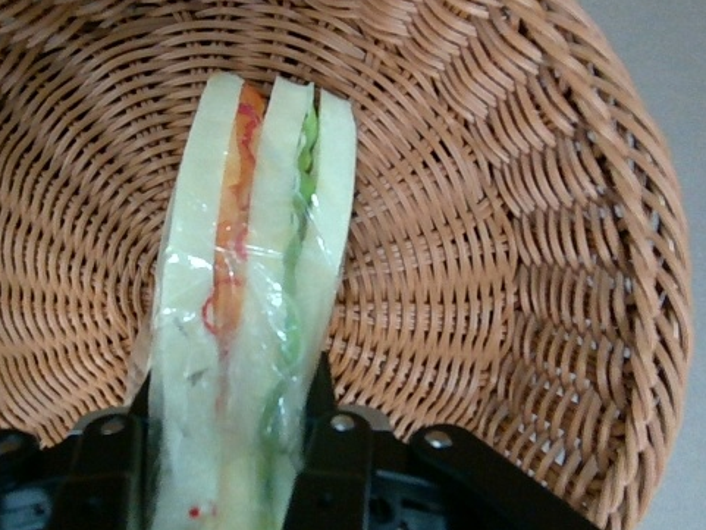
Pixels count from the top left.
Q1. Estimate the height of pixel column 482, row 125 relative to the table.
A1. About 24 millimeters.

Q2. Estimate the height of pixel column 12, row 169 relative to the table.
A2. About 17 millimeters.

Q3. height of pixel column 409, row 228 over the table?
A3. About 15 millimeters.

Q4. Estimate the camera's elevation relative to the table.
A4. About 220 millimeters.

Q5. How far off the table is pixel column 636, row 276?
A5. About 59 millimeters.

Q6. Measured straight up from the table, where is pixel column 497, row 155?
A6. About 24 millimeters.

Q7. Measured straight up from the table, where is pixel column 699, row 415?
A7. About 0 millimeters.

